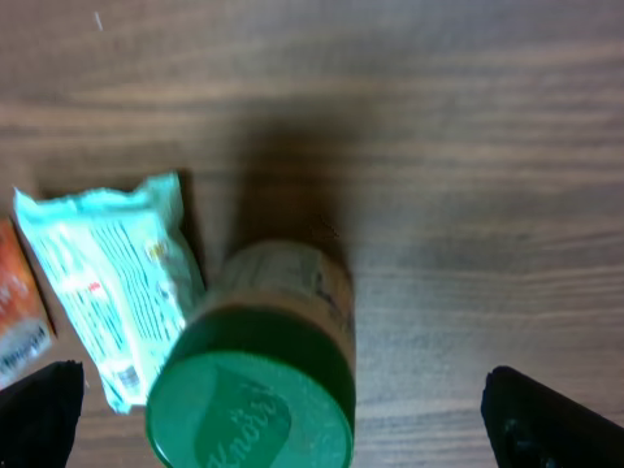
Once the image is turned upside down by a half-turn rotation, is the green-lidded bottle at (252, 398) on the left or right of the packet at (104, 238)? left
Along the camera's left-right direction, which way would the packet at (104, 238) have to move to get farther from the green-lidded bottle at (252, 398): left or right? left
